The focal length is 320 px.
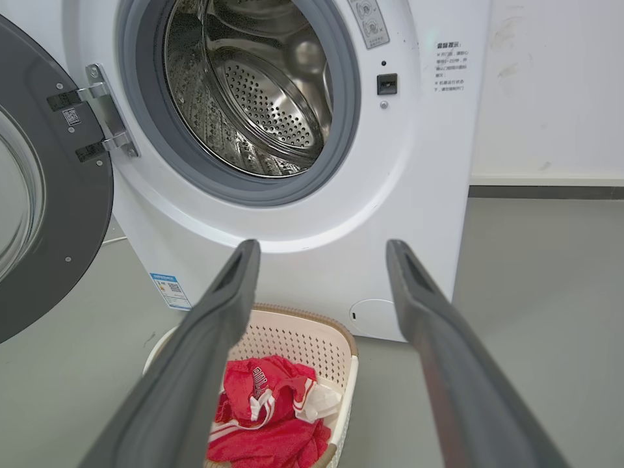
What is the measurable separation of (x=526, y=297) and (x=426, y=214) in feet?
1.418

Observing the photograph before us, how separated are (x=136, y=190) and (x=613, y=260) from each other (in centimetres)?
103.0

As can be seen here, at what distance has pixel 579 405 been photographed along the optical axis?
490 millimetres

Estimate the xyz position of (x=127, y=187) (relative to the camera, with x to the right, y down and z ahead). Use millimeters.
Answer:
(-324, -82, 557)

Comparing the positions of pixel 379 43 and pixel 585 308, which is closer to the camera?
pixel 379 43

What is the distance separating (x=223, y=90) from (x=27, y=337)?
810 mm

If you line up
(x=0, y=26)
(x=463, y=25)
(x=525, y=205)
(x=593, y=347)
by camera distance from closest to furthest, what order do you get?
1. (x=463, y=25)
2. (x=0, y=26)
3. (x=593, y=347)
4. (x=525, y=205)

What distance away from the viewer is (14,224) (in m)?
0.414

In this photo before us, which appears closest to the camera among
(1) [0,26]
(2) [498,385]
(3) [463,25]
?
(2) [498,385]

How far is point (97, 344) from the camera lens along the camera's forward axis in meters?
0.750

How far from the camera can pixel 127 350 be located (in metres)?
0.722

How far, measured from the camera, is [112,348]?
736 mm

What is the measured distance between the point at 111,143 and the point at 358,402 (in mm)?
588

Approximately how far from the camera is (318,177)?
45.5 centimetres

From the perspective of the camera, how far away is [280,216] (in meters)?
0.516

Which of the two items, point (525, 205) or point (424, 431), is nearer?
point (424, 431)

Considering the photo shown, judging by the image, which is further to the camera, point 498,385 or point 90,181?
point 90,181

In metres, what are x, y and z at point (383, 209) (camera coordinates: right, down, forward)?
(0.097, -0.034, 0.436)

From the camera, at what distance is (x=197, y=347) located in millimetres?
72

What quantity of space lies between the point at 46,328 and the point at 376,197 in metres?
0.921

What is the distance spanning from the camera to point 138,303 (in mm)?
847

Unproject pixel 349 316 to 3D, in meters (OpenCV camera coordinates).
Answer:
(0.068, 0.154, 0.595)

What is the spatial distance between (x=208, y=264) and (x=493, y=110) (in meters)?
0.827
